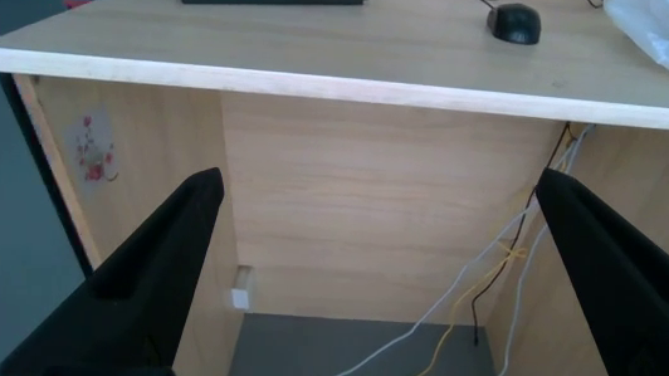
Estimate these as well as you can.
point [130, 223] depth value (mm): 472
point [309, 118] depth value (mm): 805
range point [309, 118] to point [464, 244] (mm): 491
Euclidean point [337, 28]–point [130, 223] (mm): 312
